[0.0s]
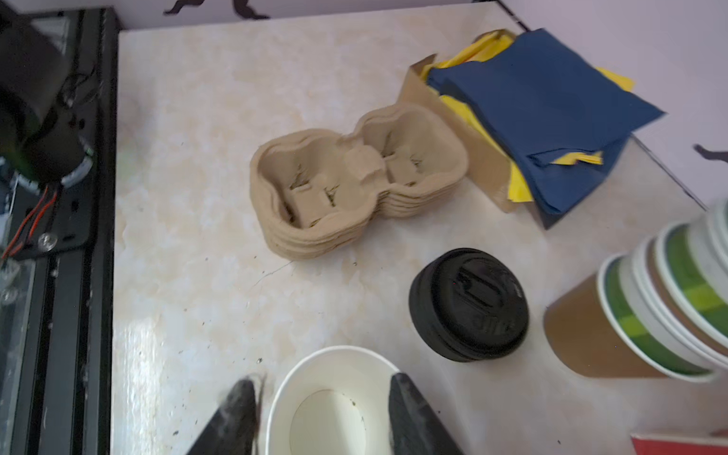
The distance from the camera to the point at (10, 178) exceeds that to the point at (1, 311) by 5.6 centimeters.
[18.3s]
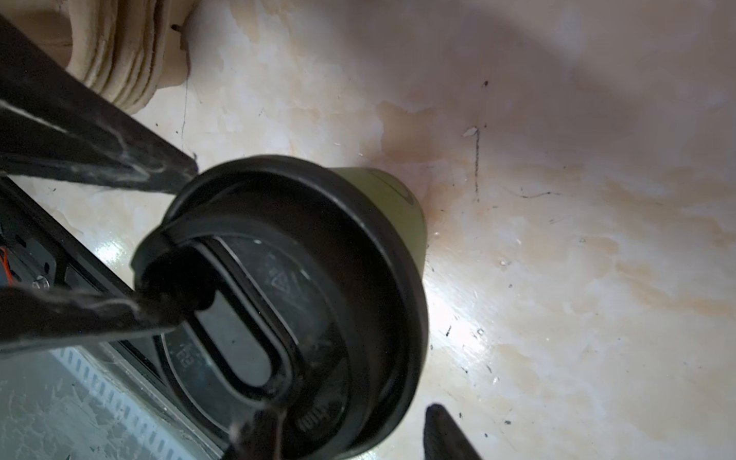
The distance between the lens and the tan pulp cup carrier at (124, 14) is 14.1 centimeters.
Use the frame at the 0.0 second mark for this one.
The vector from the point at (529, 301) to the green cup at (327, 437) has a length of 23.8 centimeters.
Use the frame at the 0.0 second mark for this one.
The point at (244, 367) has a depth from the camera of 26.9 centimeters.
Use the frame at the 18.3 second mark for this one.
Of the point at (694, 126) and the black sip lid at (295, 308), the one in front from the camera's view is the black sip lid at (295, 308).
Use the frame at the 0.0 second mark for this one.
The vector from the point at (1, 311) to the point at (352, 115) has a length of 41.4 centimeters.
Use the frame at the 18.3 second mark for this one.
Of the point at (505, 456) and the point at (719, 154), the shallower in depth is the point at (719, 154).
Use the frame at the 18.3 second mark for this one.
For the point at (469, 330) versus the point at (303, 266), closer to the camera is the point at (303, 266).
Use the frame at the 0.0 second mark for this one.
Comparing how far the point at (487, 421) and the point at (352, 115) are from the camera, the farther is the point at (352, 115).
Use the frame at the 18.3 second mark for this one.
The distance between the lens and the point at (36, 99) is 6.8 centimeters.
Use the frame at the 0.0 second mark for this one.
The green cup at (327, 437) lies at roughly 26.1 centimeters from the camera.
